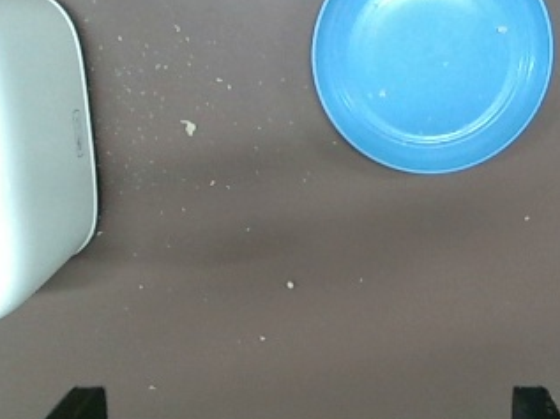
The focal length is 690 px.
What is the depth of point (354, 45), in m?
0.572
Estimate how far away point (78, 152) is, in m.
0.541
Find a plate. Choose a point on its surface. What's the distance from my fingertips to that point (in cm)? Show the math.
Where the fingertips would meet: at (313, 400), depth: about 16.4 cm
Plate: at (433, 36), depth: about 57.4 cm
Forward = object depth - fingertip depth = 57.4 - 16.4 = 41.0 cm
Right of the fingertips: about 7.5 cm
Down from the fingertips: about -15.1 cm
Distance = sqrt(forward^2 + right^2 + down^2) = sqrt(41.0^2 + 7.5^2 + (-15.1)^2) = 44.3 cm
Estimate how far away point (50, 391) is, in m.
0.629
